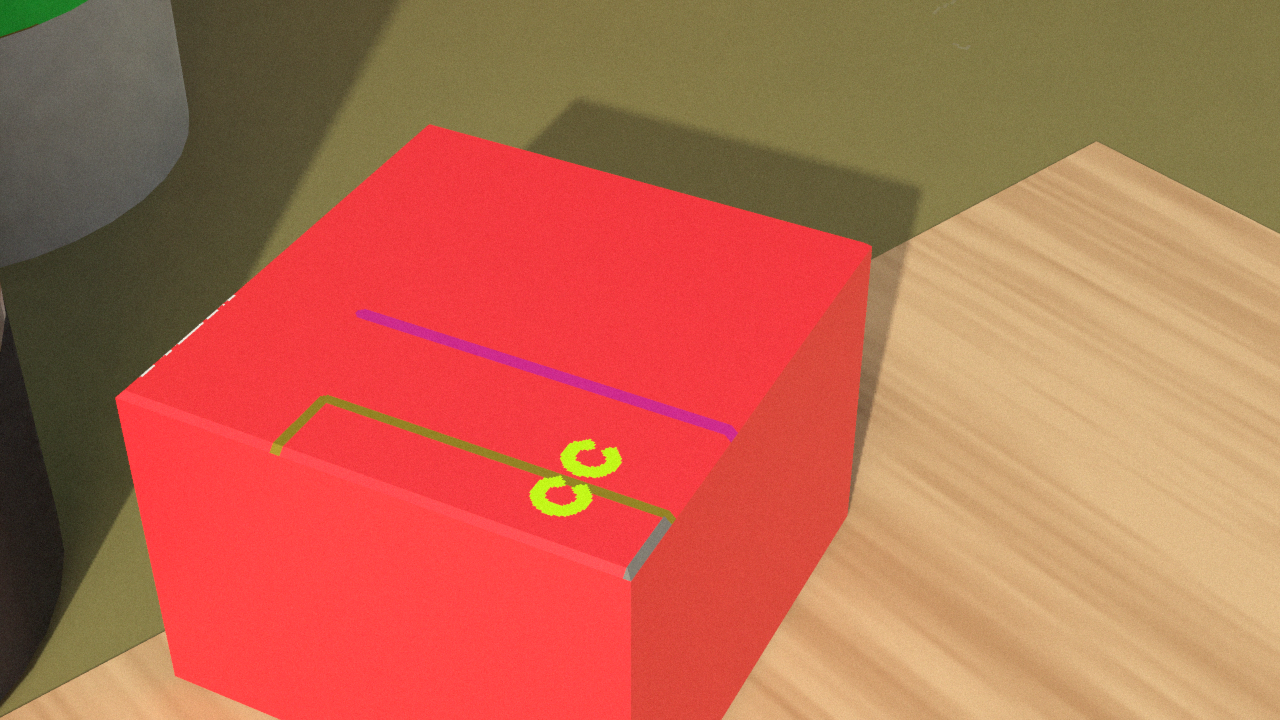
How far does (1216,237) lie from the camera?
32.0 centimetres

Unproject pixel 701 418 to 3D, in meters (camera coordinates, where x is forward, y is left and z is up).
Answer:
(0.209, -0.007, -0.006)

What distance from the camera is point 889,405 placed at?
285mm

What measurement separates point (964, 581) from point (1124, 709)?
0.028m

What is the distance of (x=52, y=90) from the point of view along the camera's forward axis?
0.306 meters

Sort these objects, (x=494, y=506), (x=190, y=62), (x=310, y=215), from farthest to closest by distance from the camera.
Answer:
1. (x=190, y=62)
2. (x=310, y=215)
3. (x=494, y=506)

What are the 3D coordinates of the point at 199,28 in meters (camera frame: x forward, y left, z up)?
(0.382, 0.088, 0.066)

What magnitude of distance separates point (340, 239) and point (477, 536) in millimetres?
55

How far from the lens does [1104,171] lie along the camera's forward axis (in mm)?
337

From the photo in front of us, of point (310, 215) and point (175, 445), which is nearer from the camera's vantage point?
point (175, 445)

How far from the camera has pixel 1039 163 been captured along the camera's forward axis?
0.342m

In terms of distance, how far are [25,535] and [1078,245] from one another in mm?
175

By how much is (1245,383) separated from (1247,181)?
0.202ft

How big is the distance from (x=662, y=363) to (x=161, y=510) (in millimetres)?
61

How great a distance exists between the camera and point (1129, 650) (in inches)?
9.67

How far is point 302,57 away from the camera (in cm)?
37.2

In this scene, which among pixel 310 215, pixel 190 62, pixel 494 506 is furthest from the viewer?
pixel 190 62

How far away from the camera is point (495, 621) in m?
0.204

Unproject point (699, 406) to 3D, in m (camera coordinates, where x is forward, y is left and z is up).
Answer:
(0.211, -0.007, -0.005)

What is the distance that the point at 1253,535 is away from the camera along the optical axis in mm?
263

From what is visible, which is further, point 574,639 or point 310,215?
point 310,215

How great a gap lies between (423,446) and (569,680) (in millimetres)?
30
